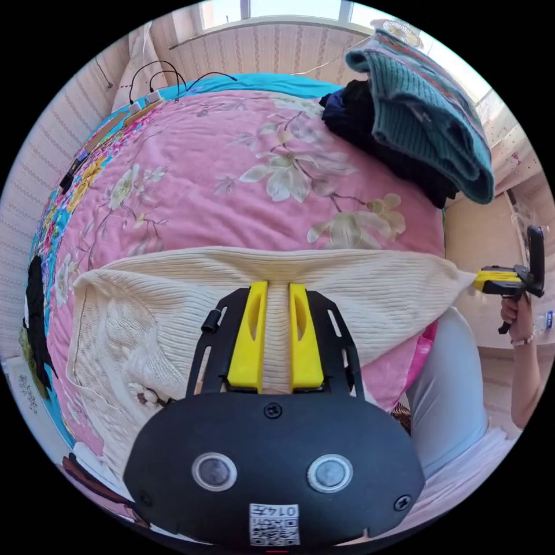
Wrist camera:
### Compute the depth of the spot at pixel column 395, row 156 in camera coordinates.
18.4 cm

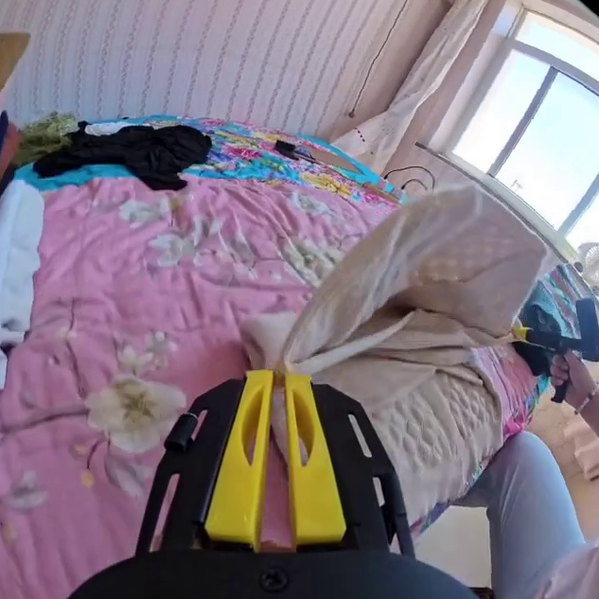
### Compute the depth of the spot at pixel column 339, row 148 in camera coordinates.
198.3 cm

